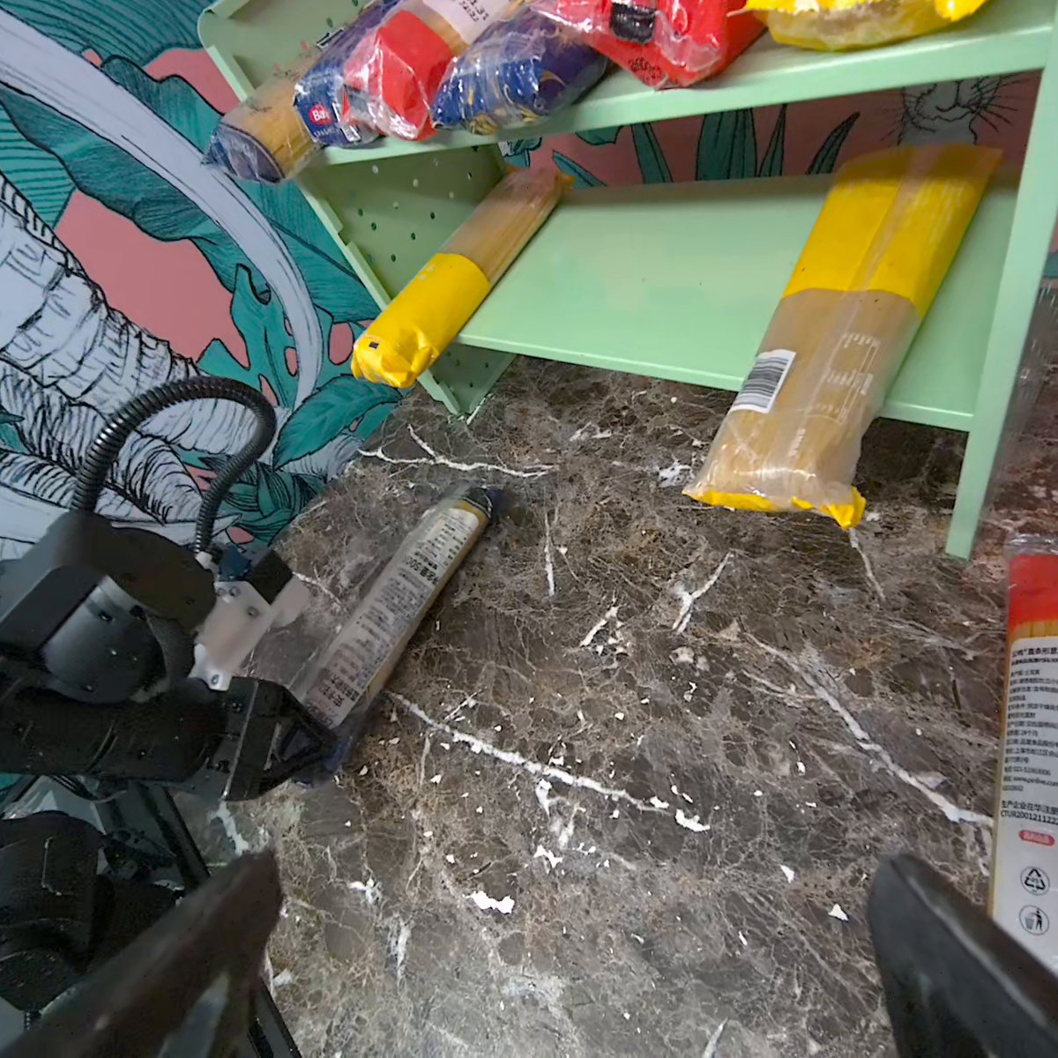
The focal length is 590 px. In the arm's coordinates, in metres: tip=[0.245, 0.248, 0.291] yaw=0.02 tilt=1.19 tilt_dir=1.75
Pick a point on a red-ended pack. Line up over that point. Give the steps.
Red-ended pack: pixel (674, 41)
Going straight down, the gripper lands at: (772, 1011)
Offset right in the picture ≈ 0.056 m (as if seen from straight overhead; perspective puts the point's pixel left of the landing spot)
Offset up in the picture ≈ 0.261 m
Picture right, in the arm's axes = (cos(yaw), sin(yaw)) = (cos(0.02), sin(0.02)) = (1.000, 0.020)
Picture up, in the arm's axes = (-sin(yaw), cos(yaw)) = (-0.020, 1.000)
Move = offset right × picture right + offset up × picture up = 0.056 × (1.000, 0.020) + 0.261 × (-0.020, 1.000) = (0.051, 0.262) m
Target = tip + move = (0.245, 0.248) + (0.051, 0.262) = (0.296, 0.510) m
Length of the move = √(0.051² + 0.262²) = 0.267 m
Lined up to begin with (within 0.02 m)? 0.267 ≥ 0.02, so no
